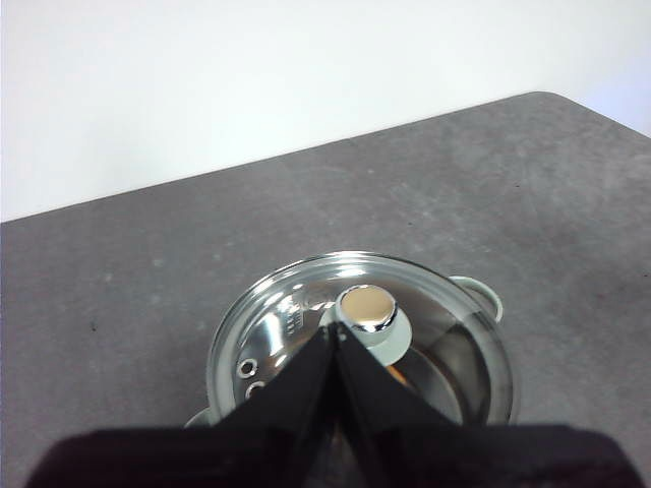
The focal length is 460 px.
**Question:** Compare pixel (11, 393) with the lid at (393, 344): which one is closer to the camera?
**Answer:** the lid at (393, 344)

**Question:** How far off is the pale green knob at (368, 314) from whoever took this picture?
**Answer:** 32.8 centimetres

**Question:** Compare pixel (197, 203) with pixel (438, 150): which one is closer to the camera?
**Answer:** pixel (197, 203)

**Question:** Can you tell me which is farther away, pixel (56, 159) or pixel (369, 179)?
**Answer:** pixel (369, 179)

**Question:** For this image, determine the depth of pixel (139, 36).
**Answer:** 63.6 centimetres

